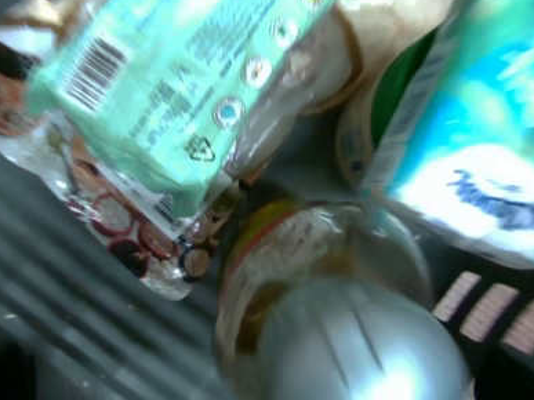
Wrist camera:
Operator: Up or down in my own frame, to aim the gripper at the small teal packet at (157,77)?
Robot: Up
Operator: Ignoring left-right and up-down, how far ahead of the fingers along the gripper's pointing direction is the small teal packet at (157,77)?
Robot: Approx. 0.097 m
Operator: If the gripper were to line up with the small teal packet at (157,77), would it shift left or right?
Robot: Left
